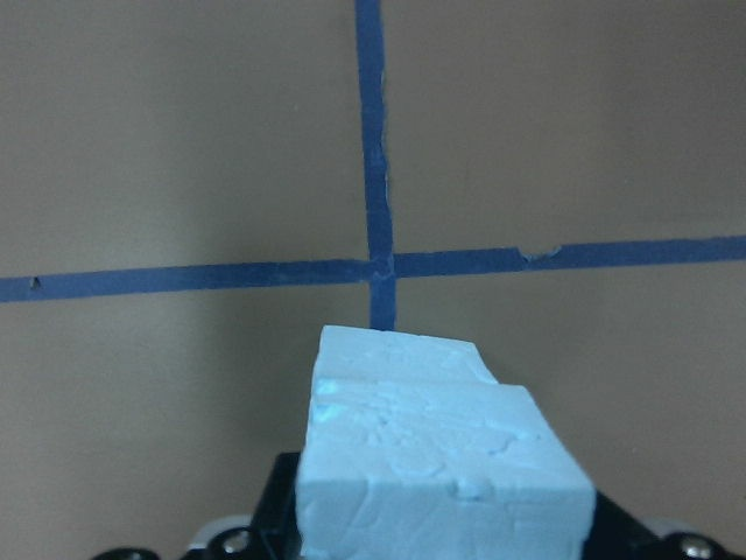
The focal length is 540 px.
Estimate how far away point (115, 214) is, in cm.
21.1
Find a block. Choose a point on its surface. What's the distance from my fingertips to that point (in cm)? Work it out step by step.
Where the fingertips would meet: at (418, 476), depth ≈ 16.0 cm
Block: at (423, 467), depth ≈ 12.5 cm
Ahead = object depth - fingertip depth = 12.5 - 16.0 = -3.5 cm
Right of the fingertips ≈ -0.1 cm
Down from the fingertips ≈ -1.5 cm
Straight-line distance = √(ahead² + right² + down²) = √((-3.5)² + (-0.1)² + (-1.5)²) = 3.8 cm
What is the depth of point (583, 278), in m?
0.214
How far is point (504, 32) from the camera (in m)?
0.198
